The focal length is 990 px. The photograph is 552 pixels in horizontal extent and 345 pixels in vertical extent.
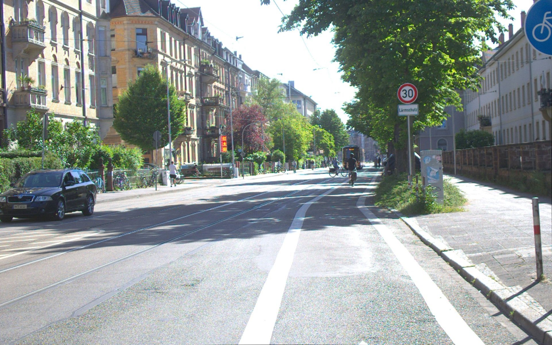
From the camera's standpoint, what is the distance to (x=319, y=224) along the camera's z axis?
22.1 metres

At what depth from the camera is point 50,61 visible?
205 feet

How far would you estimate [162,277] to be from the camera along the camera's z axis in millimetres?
12965

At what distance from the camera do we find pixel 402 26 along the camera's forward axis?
97.8 feet

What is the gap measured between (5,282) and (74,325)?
13.0 feet

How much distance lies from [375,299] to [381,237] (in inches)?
308

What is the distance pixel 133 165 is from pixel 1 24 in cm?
1100

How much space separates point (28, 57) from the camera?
5834 centimetres

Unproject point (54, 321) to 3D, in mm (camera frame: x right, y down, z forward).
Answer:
(-2170, 1494, 9712)

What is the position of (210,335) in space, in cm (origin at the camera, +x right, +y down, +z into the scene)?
(-57, 147, 878)

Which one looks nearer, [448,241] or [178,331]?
[178,331]

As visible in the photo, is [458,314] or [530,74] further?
[530,74]

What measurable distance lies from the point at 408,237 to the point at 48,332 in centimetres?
1073

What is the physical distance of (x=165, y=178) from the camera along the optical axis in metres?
65.1

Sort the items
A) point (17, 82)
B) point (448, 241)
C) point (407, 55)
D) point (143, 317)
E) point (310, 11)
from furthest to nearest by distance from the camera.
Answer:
point (17, 82) > point (310, 11) > point (407, 55) > point (448, 241) > point (143, 317)

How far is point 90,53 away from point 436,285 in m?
60.8

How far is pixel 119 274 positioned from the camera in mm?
13640

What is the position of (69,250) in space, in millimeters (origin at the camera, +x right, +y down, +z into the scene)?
(-3697, 1470, 17813)

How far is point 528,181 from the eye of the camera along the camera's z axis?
34670mm

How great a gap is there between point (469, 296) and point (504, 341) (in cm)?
261

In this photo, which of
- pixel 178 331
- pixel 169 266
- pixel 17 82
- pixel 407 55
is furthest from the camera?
pixel 17 82

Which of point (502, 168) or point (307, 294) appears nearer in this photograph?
point (307, 294)

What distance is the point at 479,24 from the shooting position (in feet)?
95.2
